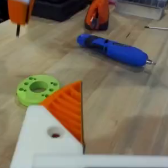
[INFO] deeper of pixel column 75, row 163 and pixel column 67, row 30: pixel column 67, row 30
[INFO] pixel column 49, row 59 camera depth (inches): 21.4
[INFO] lens-to-pixel column 161, row 60 distance (inches): 22.0
[INFO] pixel column 9, row 67 distance from lens (inches): 20.0
[INFO] pixel column 99, row 129 depth from viewpoint (inches): 14.3
